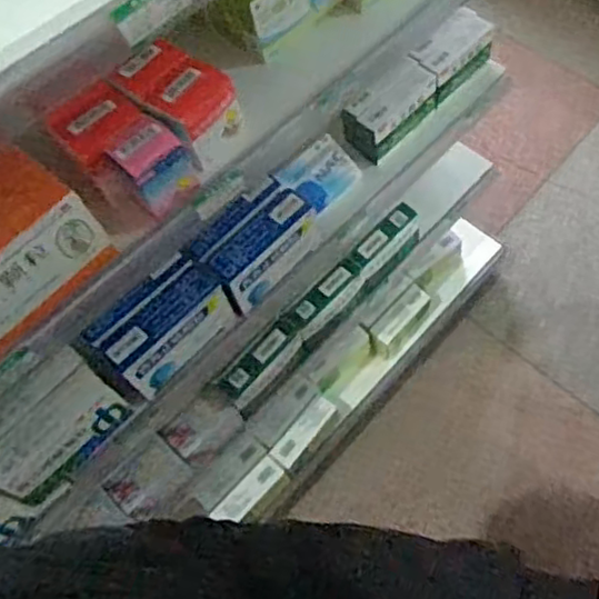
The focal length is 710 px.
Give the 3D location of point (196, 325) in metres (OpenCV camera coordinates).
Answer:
(-0.122, 0.026, 0.908)

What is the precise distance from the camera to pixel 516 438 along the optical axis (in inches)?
59.87

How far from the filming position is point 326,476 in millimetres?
1501

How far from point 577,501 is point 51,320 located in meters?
1.198

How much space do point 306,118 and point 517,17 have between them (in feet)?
4.876

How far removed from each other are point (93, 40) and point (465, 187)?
0.884 metres

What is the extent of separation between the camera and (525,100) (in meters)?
1.851

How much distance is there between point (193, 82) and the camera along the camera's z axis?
673 millimetres

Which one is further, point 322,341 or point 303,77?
point 322,341

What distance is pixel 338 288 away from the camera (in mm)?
1151

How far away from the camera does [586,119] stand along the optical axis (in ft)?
5.822

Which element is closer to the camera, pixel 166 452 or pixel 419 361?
pixel 166 452

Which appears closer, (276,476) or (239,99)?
(239,99)

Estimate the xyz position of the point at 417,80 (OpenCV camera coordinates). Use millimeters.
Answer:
(170, -317, 977)

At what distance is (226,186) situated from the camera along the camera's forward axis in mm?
733

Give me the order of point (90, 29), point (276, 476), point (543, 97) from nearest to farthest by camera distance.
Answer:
point (90, 29), point (276, 476), point (543, 97)

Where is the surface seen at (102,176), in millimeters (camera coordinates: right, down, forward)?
(-180, -118, 676)

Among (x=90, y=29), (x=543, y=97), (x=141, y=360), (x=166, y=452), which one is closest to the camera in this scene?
(x=90, y=29)

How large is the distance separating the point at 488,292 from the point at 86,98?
1.141 metres

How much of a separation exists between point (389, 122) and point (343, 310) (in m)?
0.348

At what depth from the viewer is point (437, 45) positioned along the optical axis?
102.2 cm

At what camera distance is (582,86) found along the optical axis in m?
1.871

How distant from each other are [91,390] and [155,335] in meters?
0.088
